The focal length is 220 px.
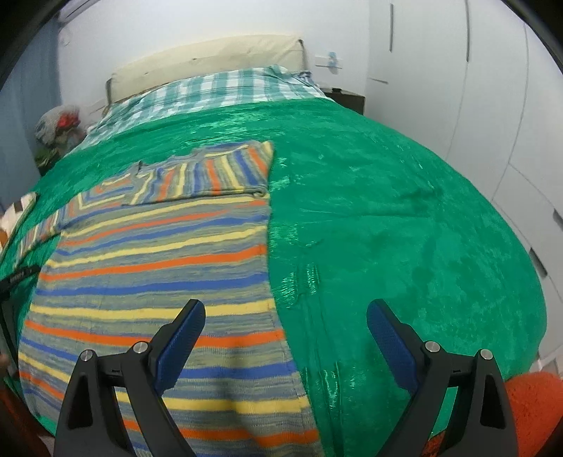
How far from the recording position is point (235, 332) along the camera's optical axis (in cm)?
15.2

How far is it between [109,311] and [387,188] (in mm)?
386

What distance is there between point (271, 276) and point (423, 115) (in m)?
1.48

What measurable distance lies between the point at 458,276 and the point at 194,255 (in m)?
0.28

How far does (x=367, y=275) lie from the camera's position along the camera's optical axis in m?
0.19

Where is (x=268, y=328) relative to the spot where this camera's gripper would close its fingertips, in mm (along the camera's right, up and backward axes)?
(-14, -30, -26)

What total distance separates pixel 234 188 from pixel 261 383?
242 millimetres

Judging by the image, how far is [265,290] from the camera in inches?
6.99

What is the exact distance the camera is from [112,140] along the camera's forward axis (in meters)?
0.69

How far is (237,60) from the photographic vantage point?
1.17 meters

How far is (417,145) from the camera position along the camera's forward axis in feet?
1.33

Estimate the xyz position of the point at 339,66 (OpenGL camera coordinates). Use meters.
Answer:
(0.493, 1.567, -1.445)

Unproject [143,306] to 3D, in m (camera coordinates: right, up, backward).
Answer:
(-0.129, -0.060, -0.162)

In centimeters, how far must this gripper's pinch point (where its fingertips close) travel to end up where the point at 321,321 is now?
5.0

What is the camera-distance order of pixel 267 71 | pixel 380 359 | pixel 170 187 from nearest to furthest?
pixel 380 359 < pixel 170 187 < pixel 267 71

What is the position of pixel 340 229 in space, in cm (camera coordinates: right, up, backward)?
(6.1, 1.2, -23.5)

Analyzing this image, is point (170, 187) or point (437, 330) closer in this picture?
point (437, 330)

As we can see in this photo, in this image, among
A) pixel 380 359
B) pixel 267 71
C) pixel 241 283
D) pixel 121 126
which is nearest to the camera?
pixel 380 359

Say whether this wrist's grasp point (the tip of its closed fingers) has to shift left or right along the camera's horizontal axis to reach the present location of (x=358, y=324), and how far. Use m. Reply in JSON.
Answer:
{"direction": "right", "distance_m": 0.058}

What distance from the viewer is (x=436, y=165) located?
0.34 metres

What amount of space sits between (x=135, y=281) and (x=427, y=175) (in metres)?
0.46

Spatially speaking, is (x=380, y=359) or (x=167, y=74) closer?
(x=380, y=359)

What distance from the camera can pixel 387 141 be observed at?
0.42m

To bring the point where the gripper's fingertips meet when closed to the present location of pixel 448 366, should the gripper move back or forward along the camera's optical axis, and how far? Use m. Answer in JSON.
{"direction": "back", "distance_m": 0.076}

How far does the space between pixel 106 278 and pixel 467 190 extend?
56.7cm

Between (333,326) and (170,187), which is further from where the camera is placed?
(170,187)

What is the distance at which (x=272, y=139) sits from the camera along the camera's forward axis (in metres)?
0.43
